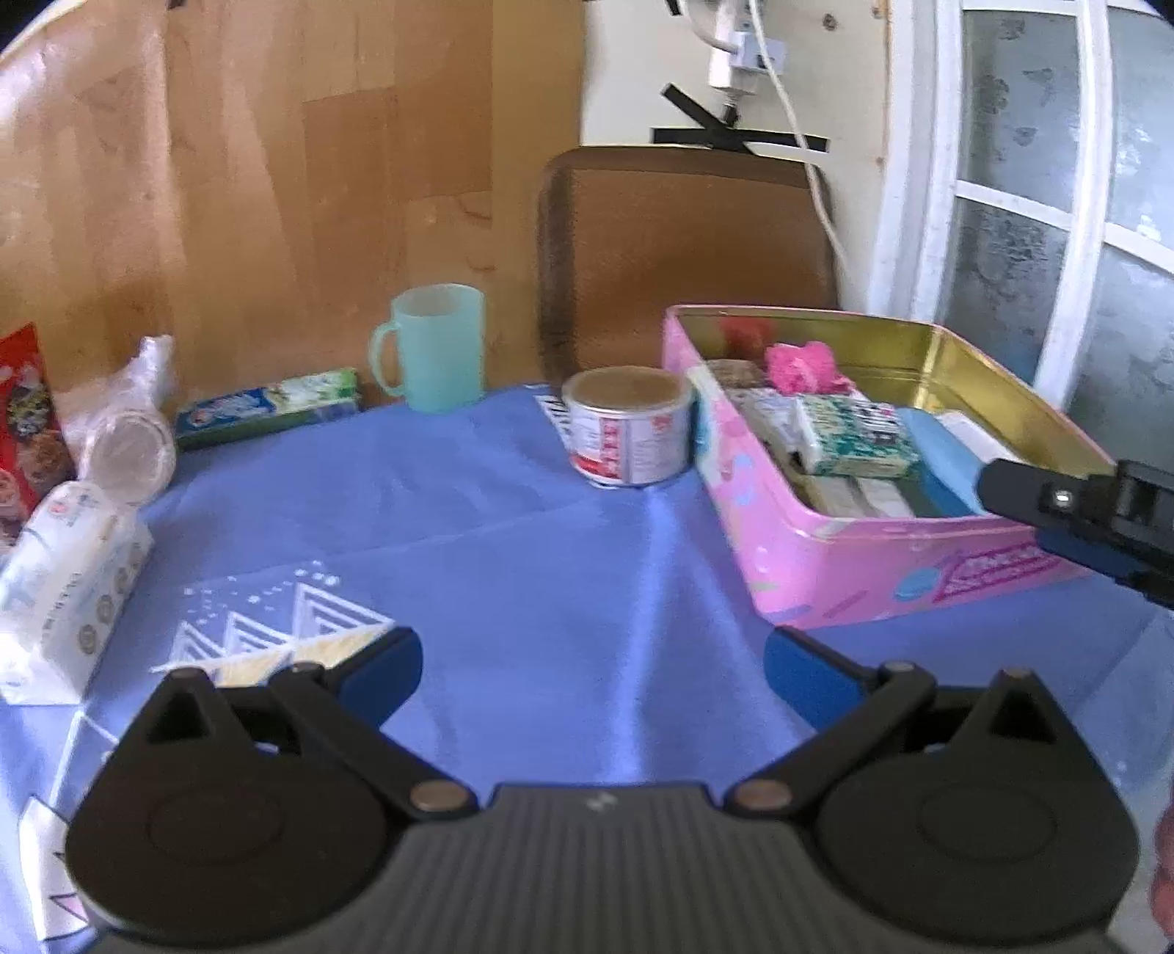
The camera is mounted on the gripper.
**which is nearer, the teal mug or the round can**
The round can

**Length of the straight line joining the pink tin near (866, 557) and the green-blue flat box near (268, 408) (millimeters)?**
486 mm

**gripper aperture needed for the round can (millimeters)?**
75 mm

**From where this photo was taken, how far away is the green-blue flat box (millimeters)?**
432 mm

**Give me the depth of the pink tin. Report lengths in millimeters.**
224 mm

